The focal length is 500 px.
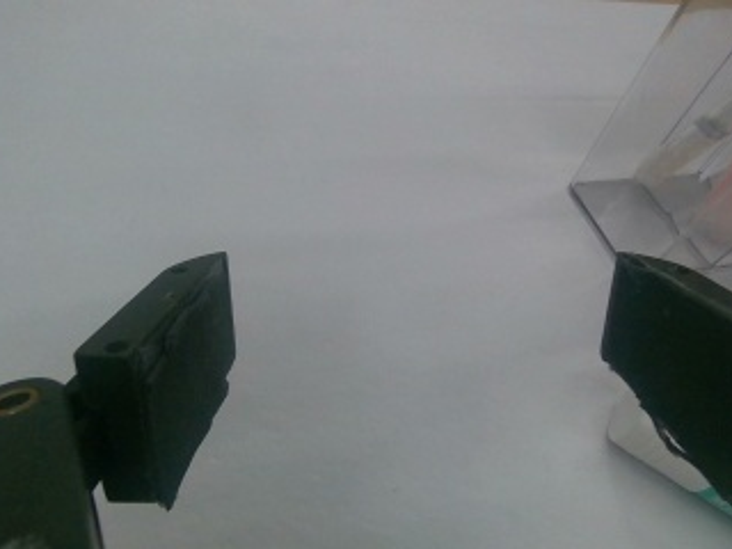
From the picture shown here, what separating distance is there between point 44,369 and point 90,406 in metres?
0.103

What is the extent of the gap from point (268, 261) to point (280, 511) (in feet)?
0.285

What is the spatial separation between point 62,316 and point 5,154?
8.7cm

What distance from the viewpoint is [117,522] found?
12.7 centimetres

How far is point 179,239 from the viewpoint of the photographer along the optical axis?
0.609ft

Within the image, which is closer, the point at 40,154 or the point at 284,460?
the point at 284,460

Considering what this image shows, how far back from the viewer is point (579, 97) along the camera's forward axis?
29.6 cm

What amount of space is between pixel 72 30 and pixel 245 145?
126 mm

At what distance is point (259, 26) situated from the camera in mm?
290

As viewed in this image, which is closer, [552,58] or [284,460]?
[284,460]

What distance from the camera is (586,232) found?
0.731ft

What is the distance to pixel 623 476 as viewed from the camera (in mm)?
155

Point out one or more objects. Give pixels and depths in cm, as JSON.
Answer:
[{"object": "organizer", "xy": [707, 161], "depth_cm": 17.0}]

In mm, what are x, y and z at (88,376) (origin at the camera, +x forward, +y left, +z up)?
(64, 36, -13)

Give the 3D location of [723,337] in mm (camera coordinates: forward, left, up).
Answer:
(74, -54, -9)

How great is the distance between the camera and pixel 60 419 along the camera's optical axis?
59 millimetres

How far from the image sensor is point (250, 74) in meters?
0.258

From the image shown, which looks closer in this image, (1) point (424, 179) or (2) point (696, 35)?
(2) point (696, 35)
